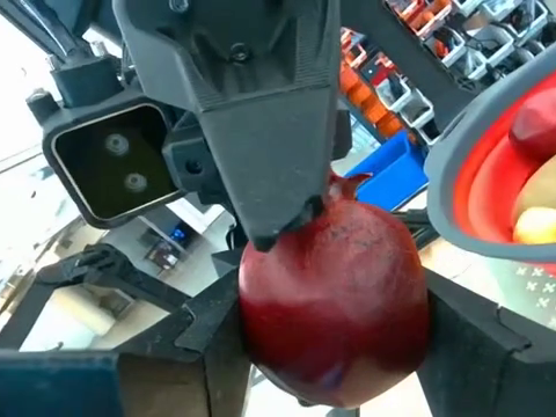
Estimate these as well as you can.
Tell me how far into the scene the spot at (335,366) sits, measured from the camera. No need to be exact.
Approximately 7 centimeters.
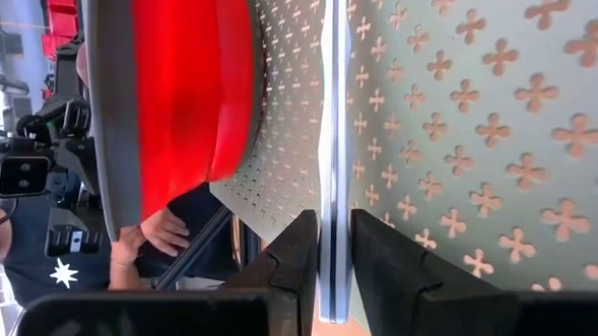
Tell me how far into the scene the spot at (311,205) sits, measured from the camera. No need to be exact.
Approximately 15 centimeters.
